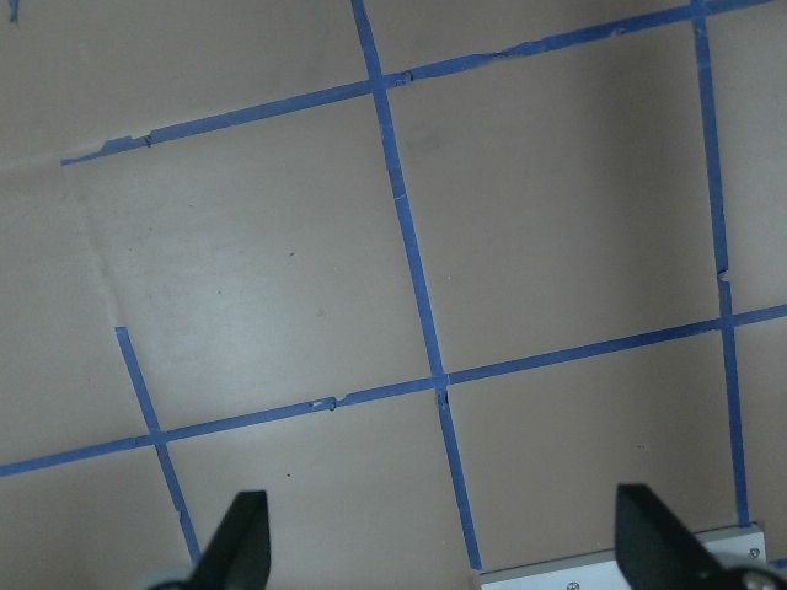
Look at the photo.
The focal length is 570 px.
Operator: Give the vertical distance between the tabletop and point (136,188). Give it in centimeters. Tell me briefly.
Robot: Measured up from the tabletop, point (136,188) is at 0.0 centimetres.
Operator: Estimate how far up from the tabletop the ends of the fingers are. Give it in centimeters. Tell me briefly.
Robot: The tool tip's height over the tabletop is 30.8 centimetres.
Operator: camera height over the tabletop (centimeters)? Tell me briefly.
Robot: The camera is 45.0 centimetres above the tabletop.
